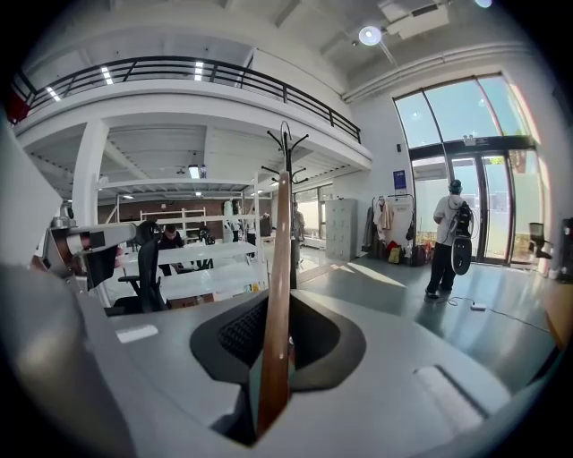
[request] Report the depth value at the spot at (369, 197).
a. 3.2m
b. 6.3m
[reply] a
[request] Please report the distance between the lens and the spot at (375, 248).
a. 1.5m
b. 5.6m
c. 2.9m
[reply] c
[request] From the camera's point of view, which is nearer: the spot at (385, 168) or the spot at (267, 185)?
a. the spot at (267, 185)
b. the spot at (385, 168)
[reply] b
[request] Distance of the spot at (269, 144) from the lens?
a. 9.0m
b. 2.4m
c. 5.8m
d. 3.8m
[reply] b
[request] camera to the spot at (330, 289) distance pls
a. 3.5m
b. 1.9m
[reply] b
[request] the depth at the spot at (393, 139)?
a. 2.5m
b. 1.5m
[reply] a
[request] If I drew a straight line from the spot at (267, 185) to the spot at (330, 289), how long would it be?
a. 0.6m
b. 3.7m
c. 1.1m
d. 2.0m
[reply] b
